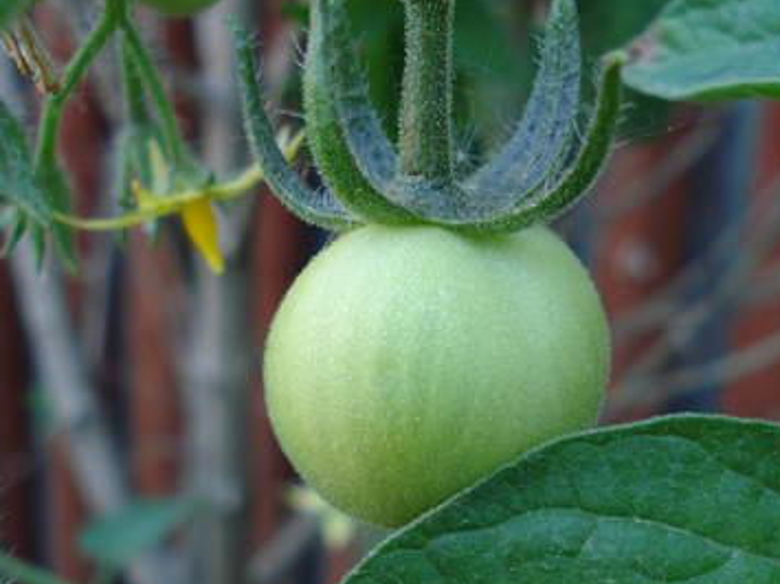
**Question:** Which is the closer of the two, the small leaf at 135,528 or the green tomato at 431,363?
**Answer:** green tomato

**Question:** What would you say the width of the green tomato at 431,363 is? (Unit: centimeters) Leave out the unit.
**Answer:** 2.5

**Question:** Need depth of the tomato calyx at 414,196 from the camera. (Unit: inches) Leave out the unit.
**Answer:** 6.5

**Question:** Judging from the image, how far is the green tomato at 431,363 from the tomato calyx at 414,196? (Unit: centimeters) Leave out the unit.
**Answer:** 1.4

